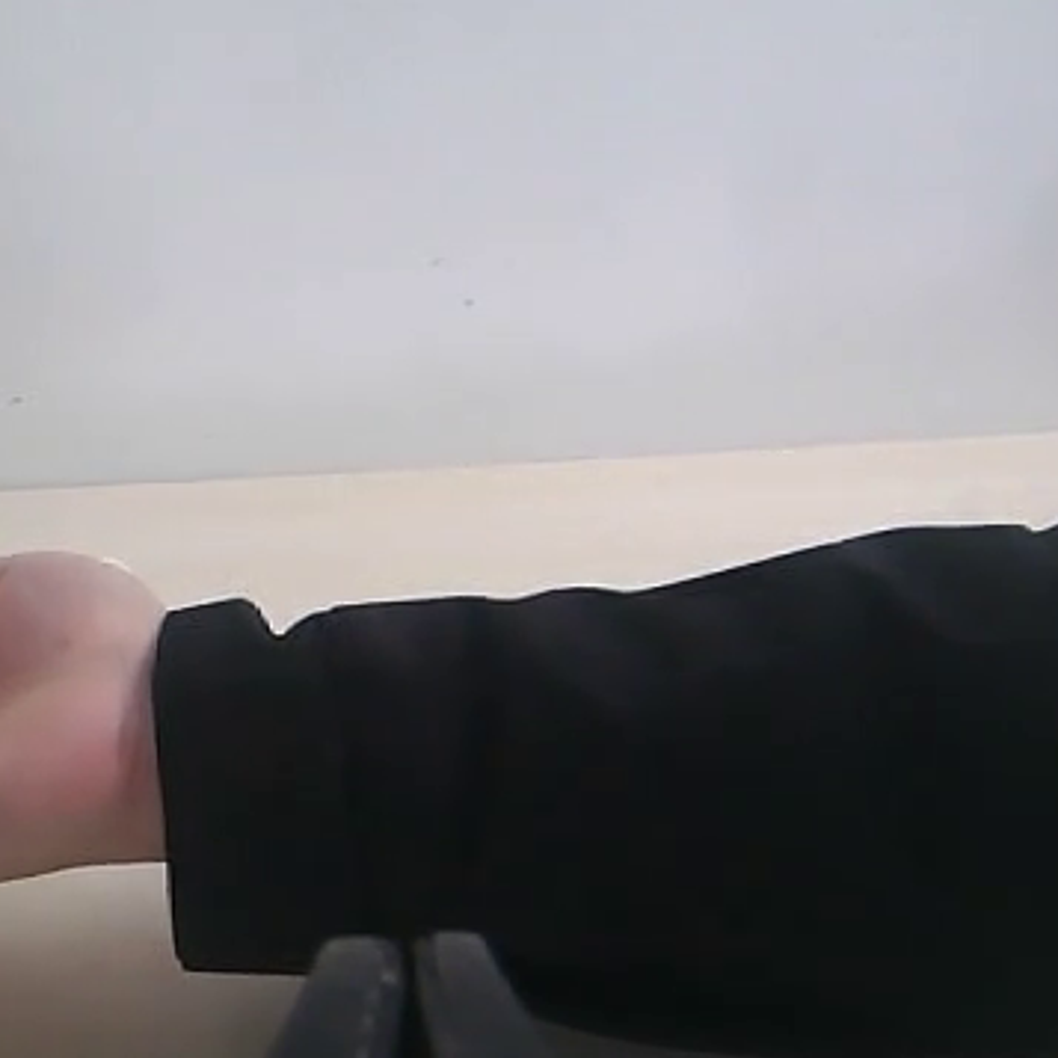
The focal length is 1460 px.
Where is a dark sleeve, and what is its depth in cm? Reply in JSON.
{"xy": [914, 792], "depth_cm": 28.7}
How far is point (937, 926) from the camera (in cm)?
28.9
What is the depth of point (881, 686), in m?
0.29
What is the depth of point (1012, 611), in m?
0.29
